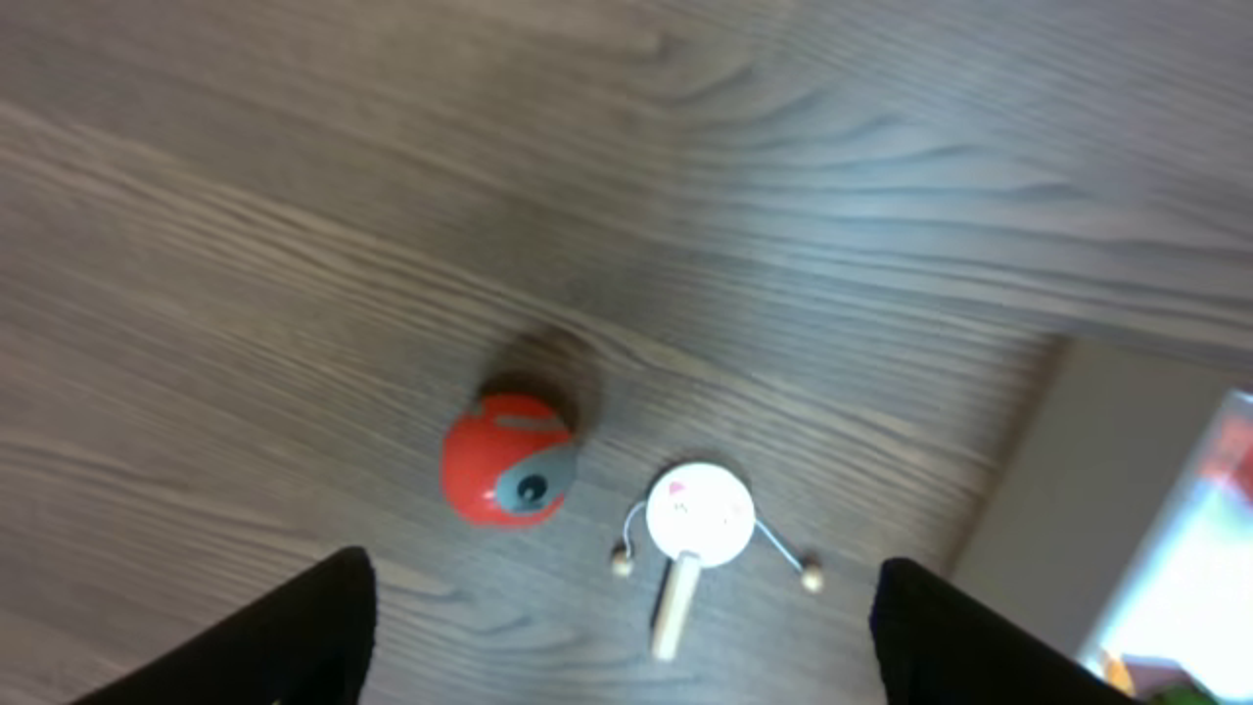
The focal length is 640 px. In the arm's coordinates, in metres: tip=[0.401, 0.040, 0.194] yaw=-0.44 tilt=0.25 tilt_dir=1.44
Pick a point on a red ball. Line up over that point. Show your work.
Red ball: at (506, 472)
Going straight down, the gripper lands at: (662, 336)
Error right in the image: about -0.060 m
Error up in the image: about -0.047 m
Image right, in the arm's axes = (cos(yaw), sin(yaw)) = (cos(-0.44), sin(-0.44)) = (0.905, -0.426)
Image up, in the arm's axes = (-sin(yaw), cos(yaw)) = (0.426, 0.905)
Move = error right * image right + error up * image up = -0.060 * (0.905, -0.426) + (-0.047) * (0.426, 0.905) = (-0.074, -0.017) m
Target = tip + move = (0.401, 0.040) + (-0.074, -0.017) = (0.327, 0.023) m
Distance to move = sqrt((-0.074)^2 + (-0.017)^2) = 0.076 m
Already lined up (within 0.02 m)? 0.076 >= 0.02, so no
